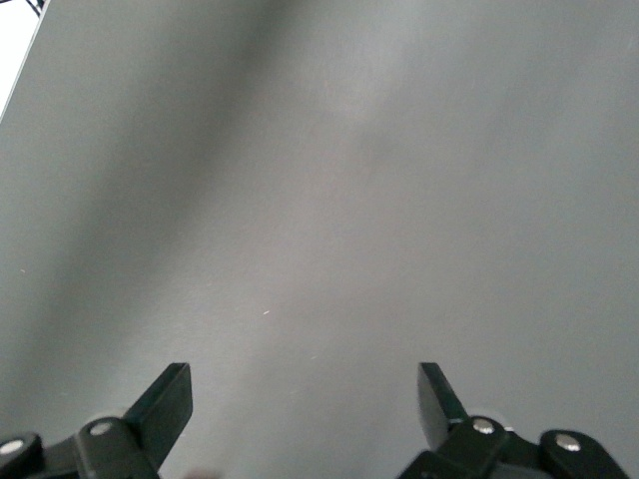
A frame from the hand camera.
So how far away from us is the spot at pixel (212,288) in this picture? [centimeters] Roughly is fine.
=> 40 centimeters.
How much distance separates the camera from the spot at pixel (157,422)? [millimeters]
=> 122 millimeters.
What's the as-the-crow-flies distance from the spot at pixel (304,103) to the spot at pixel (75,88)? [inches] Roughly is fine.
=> 9 inches.
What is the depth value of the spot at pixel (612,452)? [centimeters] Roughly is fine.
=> 43 centimeters.
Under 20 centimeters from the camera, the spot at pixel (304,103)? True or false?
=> False.
